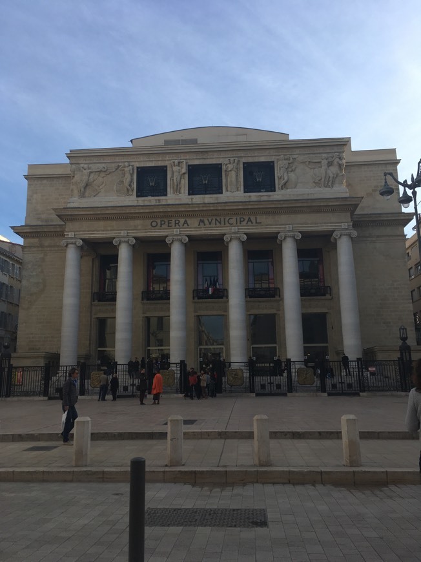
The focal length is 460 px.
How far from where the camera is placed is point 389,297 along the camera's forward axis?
35.6m

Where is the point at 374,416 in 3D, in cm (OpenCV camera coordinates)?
(534, 440, 1481)

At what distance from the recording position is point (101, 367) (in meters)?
31.3

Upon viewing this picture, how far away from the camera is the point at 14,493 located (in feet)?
24.9

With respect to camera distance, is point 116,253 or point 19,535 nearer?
point 19,535

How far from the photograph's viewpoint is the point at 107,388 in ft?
75.4

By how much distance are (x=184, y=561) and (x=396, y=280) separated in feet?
113

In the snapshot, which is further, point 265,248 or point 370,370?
point 265,248

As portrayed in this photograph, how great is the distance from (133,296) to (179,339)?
7.07 meters

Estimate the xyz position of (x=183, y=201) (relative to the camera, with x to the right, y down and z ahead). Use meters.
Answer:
(-2.07, -6.03, 34.44)

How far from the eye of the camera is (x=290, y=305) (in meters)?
31.9

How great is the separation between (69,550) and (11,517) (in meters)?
1.66

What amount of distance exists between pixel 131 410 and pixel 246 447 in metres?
8.42

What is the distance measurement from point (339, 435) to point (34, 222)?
34049 mm

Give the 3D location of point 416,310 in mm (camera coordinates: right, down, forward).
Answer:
(21784, 3102, 48125)

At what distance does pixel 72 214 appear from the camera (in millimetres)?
34219

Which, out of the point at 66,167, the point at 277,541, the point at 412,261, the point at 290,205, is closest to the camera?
the point at 277,541

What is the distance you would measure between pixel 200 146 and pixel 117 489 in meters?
31.5

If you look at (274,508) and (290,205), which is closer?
(274,508)

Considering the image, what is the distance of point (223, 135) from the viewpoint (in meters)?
42.3

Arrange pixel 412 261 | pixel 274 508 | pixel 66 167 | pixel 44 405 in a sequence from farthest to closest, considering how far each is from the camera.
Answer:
pixel 412 261 → pixel 66 167 → pixel 44 405 → pixel 274 508

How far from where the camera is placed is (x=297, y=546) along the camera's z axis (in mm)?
5121

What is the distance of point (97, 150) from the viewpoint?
1414 inches
